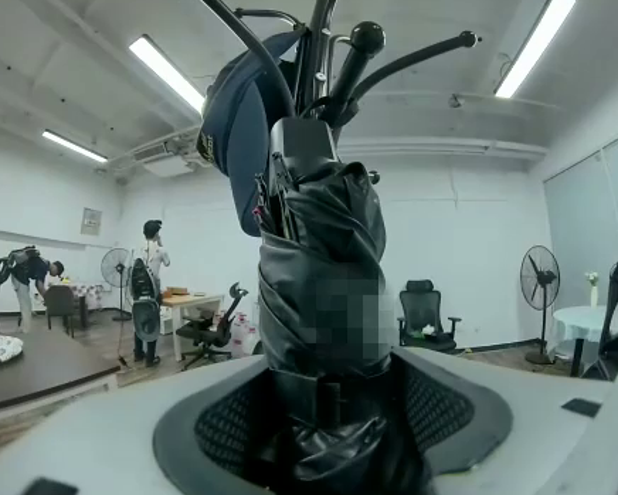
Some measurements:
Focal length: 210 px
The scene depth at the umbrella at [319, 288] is 8.1 centimeters.
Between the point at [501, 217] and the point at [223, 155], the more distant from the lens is the point at [501, 217].
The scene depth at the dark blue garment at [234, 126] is 18.2 centimeters.
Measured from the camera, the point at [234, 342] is 268.4 centimeters away.
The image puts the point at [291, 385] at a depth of 8.4 centimeters.
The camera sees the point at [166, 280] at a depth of 356.9 centimeters.
